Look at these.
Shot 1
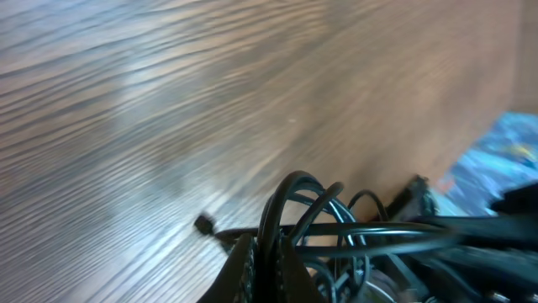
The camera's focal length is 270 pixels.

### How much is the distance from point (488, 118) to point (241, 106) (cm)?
62.8

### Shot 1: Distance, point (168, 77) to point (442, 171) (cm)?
54.4

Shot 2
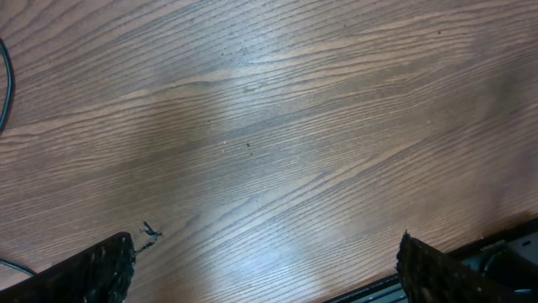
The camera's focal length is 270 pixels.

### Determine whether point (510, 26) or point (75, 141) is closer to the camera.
point (75, 141)

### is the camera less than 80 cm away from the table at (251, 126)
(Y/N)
Y.

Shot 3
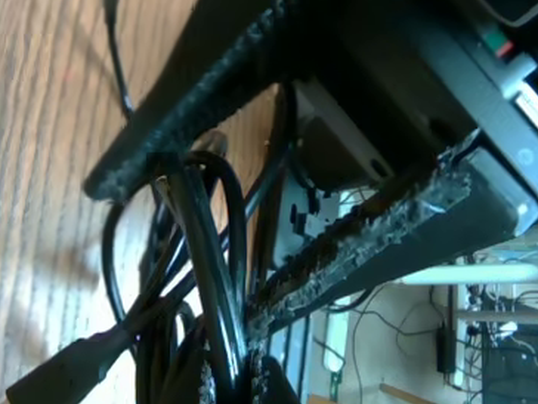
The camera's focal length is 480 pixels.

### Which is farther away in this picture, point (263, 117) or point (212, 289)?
point (263, 117)

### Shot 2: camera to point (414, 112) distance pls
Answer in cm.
38.0

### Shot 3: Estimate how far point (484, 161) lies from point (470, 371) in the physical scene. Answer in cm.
252.6

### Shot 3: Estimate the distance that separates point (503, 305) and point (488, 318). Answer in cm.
26.5

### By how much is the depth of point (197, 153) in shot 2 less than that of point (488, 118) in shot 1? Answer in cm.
27.4

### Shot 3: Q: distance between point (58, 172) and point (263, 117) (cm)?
18.2

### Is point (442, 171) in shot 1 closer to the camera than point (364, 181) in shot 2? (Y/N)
N.

